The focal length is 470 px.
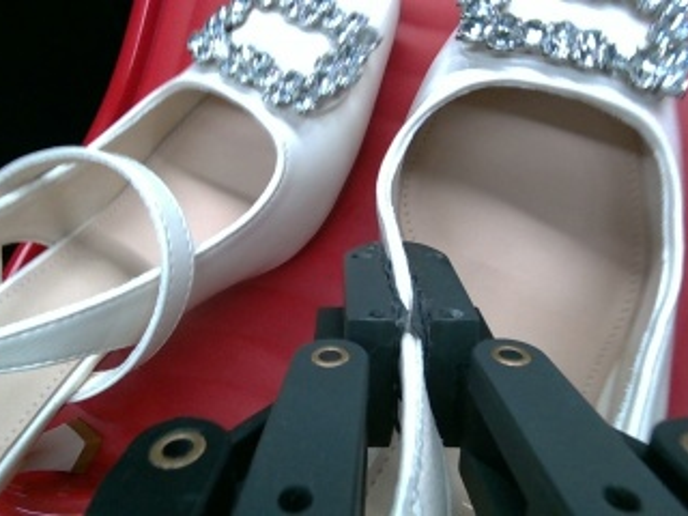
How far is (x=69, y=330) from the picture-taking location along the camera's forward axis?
0.370 ft

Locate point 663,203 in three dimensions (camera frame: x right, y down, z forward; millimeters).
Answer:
(81, -14, 116)

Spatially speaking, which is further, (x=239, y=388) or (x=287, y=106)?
(x=239, y=388)

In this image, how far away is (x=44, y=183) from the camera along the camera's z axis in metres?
0.144

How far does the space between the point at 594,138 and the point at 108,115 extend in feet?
0.635

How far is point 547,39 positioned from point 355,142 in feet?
0.207

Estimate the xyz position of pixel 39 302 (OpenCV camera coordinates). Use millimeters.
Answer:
(-96, 14, 149)

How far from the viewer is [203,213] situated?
0.168 metres

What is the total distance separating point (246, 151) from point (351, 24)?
0.056 m

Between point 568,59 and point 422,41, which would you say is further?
point 422,41

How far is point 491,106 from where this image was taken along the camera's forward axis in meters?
0.137

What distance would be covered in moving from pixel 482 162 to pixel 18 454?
15.7cm

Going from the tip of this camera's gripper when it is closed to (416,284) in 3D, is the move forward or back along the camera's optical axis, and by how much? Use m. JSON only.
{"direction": "back", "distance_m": 0.019}

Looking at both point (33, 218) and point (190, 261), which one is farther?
point (33, 218)

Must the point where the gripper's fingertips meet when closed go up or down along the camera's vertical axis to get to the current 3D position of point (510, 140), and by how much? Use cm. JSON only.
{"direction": "up", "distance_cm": 4.2}

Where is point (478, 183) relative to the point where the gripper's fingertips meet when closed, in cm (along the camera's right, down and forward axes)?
(3.1, -3.0, 3.5)

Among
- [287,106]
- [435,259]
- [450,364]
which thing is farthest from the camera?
[287,106]

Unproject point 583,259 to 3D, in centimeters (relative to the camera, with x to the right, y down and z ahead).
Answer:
(7.0, 0.0, 13.4)

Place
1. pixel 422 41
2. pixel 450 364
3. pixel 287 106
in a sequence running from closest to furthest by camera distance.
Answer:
pixel 450 364
pixel 287 106
pixel 422 41

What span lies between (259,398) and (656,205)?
139 mm

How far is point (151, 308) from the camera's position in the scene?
122 mm

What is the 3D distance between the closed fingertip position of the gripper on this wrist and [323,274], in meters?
0.061

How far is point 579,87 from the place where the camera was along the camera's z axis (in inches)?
4.53

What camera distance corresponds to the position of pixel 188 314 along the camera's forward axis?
182 millimetres

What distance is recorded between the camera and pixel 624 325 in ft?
0.399

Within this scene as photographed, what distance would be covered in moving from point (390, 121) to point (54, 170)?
0.111 metres

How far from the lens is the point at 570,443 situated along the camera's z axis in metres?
0.054
